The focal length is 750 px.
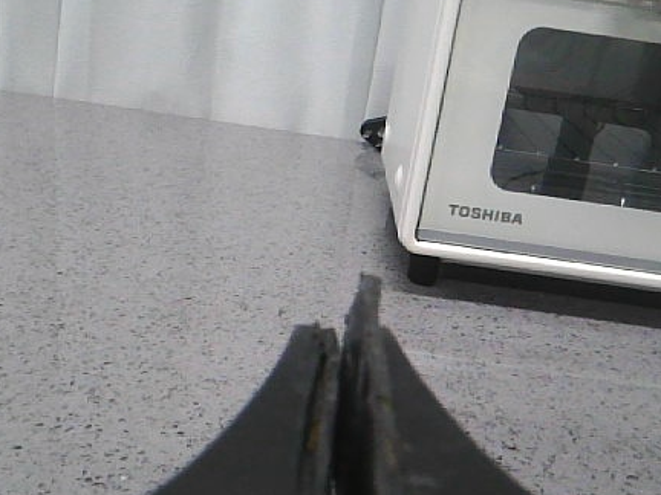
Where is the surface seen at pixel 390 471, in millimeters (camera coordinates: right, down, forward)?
(6, 23, 78)

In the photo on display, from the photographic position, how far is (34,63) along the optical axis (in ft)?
2.452

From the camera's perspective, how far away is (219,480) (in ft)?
0.243

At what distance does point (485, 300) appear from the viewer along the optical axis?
1.418ft

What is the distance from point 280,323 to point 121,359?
0.081 metres

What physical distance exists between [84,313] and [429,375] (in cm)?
16.1

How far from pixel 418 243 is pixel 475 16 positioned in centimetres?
12.3

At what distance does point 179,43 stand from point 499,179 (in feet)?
1.484

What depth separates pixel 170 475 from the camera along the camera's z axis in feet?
0.896

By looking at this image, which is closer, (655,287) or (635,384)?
(635,384)

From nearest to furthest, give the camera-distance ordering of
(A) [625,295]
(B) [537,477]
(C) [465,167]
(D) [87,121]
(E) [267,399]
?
(E) [267,399] < (B) [537,477] < (C) [465,167] < (A) [625,295] < (D) [87,121]

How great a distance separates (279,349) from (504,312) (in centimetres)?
13.6

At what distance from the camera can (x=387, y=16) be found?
28.92 inches

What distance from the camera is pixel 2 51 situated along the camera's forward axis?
74.2 centimetres

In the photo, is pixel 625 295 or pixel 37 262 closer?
pixel 37 262

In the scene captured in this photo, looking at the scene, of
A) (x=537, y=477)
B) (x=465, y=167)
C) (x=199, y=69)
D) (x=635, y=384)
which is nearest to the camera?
(x=537, y=477)

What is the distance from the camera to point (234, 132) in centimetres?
74.5

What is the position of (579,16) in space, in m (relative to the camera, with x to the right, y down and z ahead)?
(0.123, -0.115, 0.366)

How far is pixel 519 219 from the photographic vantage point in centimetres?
40.6

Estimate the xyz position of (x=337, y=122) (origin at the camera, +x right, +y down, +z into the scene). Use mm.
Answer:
(7, -131, 782)

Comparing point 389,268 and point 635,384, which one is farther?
point 389,268

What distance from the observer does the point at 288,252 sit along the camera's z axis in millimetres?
460

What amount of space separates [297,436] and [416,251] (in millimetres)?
328
